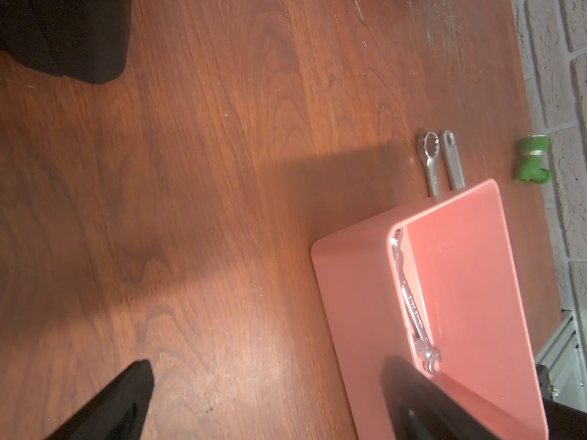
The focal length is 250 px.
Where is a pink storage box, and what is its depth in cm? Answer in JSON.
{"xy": [459, 266], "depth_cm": 24.5}
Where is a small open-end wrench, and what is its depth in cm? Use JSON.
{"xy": [427, 145], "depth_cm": 30.6}
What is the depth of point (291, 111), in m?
0.214
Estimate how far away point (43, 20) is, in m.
0.096
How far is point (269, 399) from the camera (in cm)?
18.6
